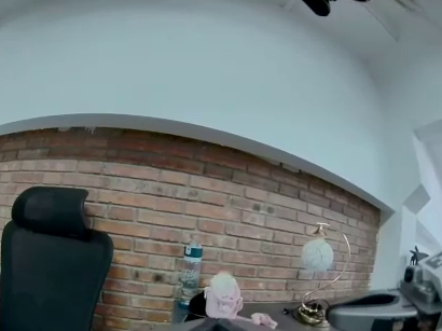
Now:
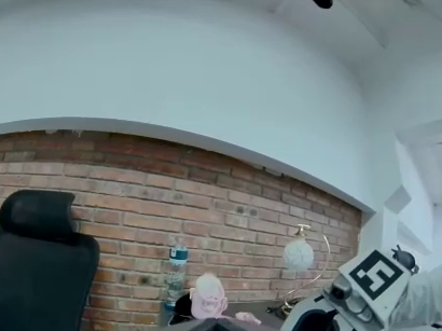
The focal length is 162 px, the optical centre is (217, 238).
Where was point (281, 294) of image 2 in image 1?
[298, 295]
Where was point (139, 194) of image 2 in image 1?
[153, 191]
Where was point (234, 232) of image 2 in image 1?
[250, 230]
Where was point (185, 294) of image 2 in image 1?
[200, 293]
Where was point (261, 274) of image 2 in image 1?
[278, 274]
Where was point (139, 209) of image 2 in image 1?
[153, 206]
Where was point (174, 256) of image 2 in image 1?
[188, 253]
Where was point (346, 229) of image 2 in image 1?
[365, 228]
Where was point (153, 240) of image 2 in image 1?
[168, 238]
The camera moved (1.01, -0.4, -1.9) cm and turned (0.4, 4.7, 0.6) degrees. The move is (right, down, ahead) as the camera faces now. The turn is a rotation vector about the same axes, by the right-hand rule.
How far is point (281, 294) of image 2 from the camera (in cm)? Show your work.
Match in image 1: (298, 295)
Lens distortion: too large to triangulate
Estimated depth ≈ 84.7 cm
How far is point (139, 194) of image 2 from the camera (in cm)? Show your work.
Match in image 1: (153, 191)
Lens distortion: too large to triangulate
Estimated depth ≈ 60.8 cm
